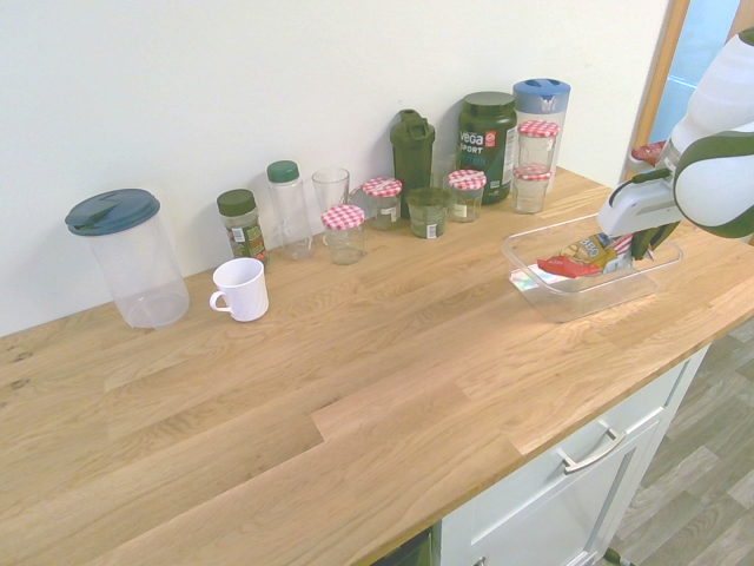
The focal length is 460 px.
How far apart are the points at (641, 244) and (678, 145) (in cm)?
19.0
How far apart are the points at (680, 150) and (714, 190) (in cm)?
13.9
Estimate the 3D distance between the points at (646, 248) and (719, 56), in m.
0.286
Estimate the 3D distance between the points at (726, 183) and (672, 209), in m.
0.206
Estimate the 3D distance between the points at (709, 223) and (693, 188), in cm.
3.7
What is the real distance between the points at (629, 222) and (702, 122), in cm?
14.3
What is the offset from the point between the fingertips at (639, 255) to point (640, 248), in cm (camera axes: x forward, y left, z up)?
-2.5, 1.2, 0.9
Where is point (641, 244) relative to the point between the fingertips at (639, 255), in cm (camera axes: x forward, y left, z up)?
-3.2, 1.5, 1.4
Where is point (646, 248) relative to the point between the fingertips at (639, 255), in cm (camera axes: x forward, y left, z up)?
-3.7, 1.1, 0.8
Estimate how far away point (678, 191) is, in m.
0.555
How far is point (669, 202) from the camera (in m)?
0.585
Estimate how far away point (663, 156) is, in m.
0.557
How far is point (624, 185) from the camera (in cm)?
55.7
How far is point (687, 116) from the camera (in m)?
0.511
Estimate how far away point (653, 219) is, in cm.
60.4
